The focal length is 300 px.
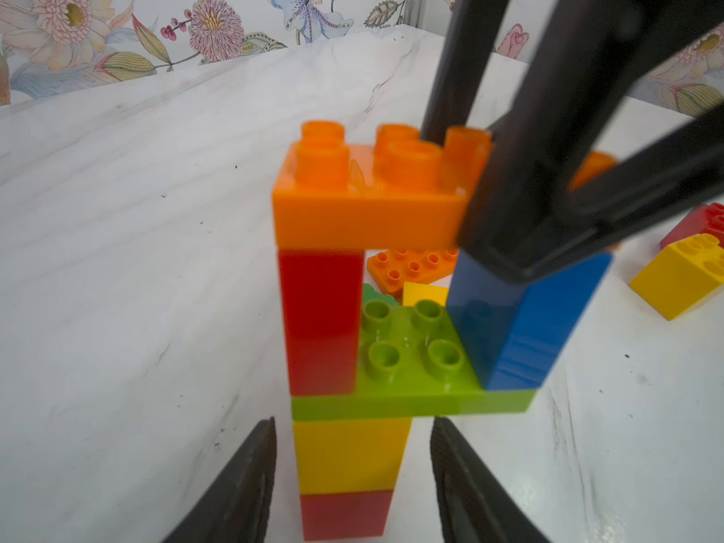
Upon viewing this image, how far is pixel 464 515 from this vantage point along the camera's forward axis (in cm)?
7.7

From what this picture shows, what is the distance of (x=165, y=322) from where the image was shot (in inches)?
7.23

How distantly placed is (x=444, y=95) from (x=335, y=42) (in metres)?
0.62

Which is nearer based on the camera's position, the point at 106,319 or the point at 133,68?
the point at 106,319

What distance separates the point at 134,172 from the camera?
0.28 metres

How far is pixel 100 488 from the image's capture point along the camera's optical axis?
133 mm

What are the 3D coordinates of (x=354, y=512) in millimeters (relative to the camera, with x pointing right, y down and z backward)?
(-3, 77, -105)

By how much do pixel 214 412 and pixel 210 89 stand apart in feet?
1.33

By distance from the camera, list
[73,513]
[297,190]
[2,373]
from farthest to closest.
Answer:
[2,373] → [73,513] → [297,190]

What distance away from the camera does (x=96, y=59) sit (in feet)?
1.32

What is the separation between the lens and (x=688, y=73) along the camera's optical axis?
1.509 ft

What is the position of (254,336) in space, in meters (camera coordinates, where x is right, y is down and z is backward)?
(-0.065, 0.036, -0.182)

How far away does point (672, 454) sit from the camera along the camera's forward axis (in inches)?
6.19

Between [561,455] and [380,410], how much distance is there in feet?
0.45

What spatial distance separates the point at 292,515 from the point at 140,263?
182 mm

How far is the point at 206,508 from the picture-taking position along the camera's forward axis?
62 millimetres

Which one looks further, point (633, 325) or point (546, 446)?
point (633, 325)
